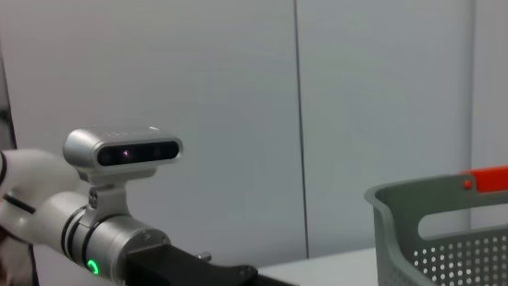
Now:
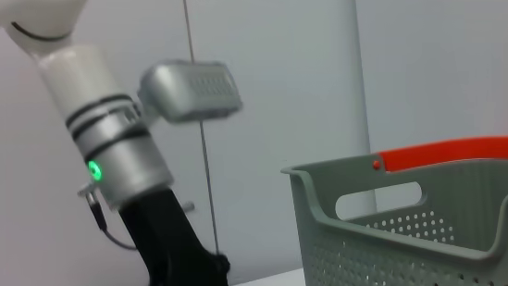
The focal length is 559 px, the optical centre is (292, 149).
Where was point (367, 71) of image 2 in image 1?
[476, 52]
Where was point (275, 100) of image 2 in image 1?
[374, 77]
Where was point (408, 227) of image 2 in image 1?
[494, 248]
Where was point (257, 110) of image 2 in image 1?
[354, 87]
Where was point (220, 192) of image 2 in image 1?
[312, 166]
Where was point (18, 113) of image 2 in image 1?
[130, 84]
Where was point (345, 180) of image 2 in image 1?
[431, 200]
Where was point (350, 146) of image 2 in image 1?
[449, 127]
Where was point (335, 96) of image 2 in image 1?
[438, 75]
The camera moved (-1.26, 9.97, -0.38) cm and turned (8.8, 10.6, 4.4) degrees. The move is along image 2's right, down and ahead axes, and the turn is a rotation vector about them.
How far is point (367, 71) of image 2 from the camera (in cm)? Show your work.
Match in image 1: (476, 52)
Lens distortion: small
Without the rotation = (476, 52) rotated by (-8.8, -10.6, -4.4) degrees = (361, 132)
Disparity in y = 132 - 71 = 61 px
Pixels from centre = 132 - 149 = -17 px
Depth = (focal length · move down - pixels from centre · move ahead) / disparity = (559 · 9.97 - (-17) · (-0.38)) / 61 = (5573.23 - 6.46) / 61 = 5566.77 / 61 = 91.3 cm
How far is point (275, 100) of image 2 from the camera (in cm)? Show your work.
Match in image 1: (374, 77)
Lens distortion: small
Without the rotation = (374, 77) rotated by (-8.8, -10.6, -4.4) degrees = (267, 162)
Disparity in y = 162 - 100 = 62 px
Pixels from centre = 162 - 149 = 13 px
Depth = (focal length · move down - pixels from centre · move ahead) / disparity = (559 · 9.97 - 13 · (-0.38)) / 62 = (5573.23 - (-4.94)) / 62 = 5578.17 / 62 = 90.0 cm
